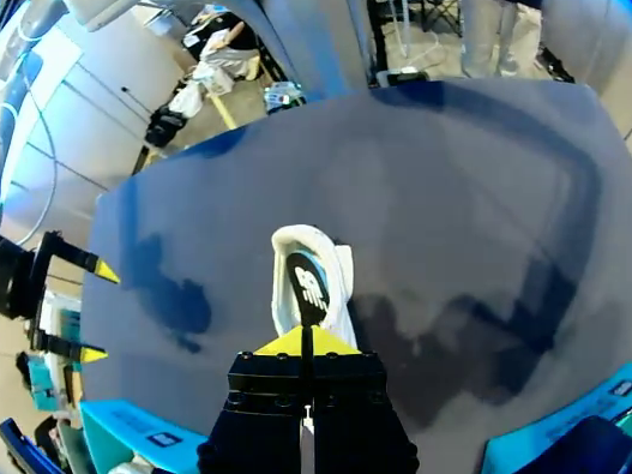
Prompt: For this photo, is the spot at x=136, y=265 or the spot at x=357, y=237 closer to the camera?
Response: The spot at x=357, y=237.

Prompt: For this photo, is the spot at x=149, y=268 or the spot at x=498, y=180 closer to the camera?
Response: The spot at x=498, y=180.

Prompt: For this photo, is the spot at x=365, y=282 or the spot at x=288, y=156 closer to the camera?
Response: The spot at x=365, y=282.

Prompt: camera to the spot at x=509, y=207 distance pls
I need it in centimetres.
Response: About 30.5 cm.

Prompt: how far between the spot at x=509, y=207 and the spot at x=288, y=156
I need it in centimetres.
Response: About 39.0 cm.

